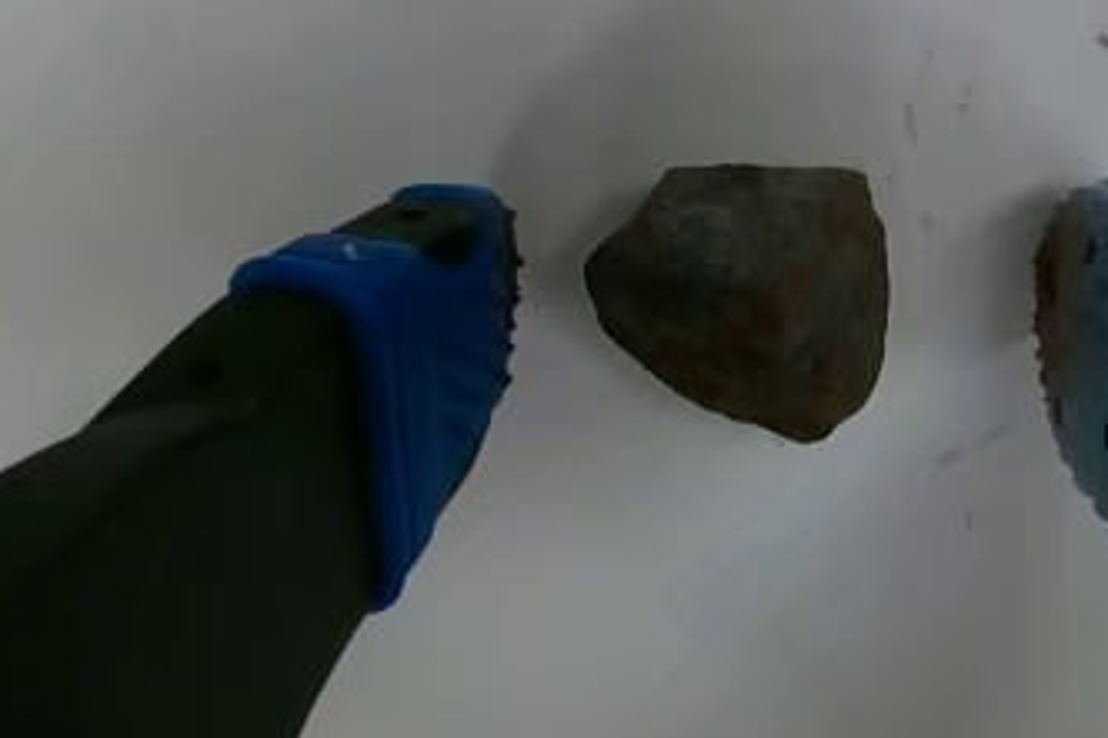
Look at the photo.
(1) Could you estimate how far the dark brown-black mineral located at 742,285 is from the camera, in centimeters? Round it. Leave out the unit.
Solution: 10
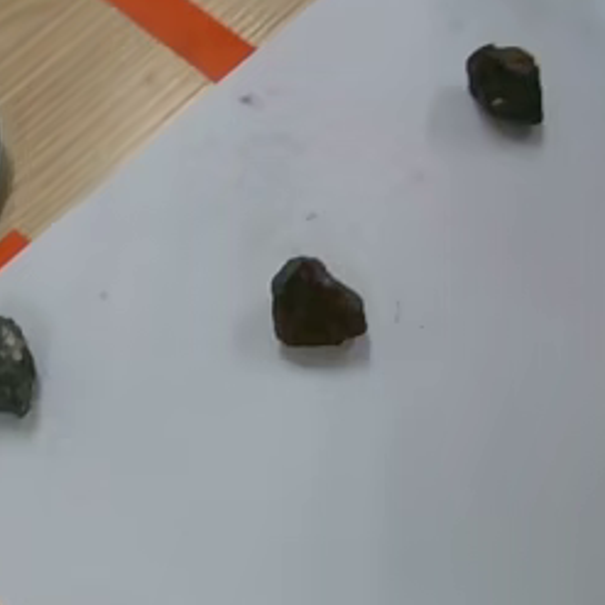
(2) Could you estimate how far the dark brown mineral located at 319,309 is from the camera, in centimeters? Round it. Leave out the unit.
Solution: 27
